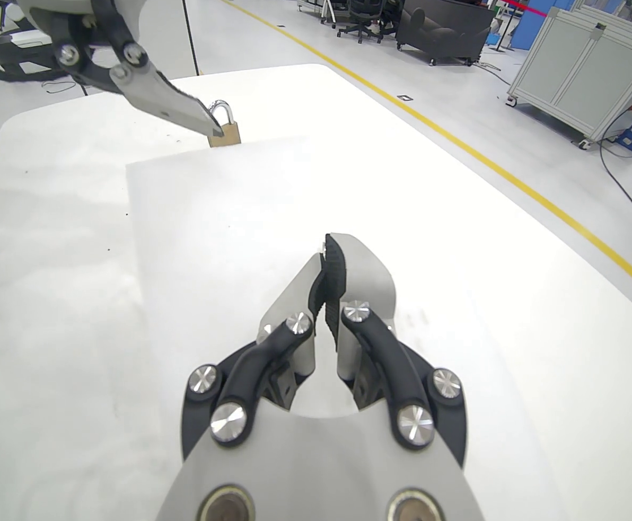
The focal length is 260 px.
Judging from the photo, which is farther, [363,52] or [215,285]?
[363,52]

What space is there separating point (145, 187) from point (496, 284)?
38.1 centimetres

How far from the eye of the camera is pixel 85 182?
279 millimetres

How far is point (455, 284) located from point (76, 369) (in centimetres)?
30.5

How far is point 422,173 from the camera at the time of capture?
0.325 metres

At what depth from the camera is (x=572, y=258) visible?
0.839 feet

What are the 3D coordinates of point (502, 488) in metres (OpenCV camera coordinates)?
(0.111, 0.136, 0.142)

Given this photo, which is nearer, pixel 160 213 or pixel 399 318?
pixel 399 318

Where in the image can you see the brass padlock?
[225,131]

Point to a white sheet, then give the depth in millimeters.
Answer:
[210,205], 265 millimeters

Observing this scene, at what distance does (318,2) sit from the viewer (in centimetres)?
375.7

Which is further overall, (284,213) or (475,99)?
(475,99)

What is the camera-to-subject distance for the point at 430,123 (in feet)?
6.449

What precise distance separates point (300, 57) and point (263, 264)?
337.5 centimetres

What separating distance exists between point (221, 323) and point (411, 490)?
16.8 cm

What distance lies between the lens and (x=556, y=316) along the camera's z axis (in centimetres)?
21.3

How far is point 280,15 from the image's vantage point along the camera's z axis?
3.995m

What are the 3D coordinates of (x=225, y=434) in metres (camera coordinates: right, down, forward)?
(-0.020, 0.038, 0.055)

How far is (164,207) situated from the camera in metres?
0.261
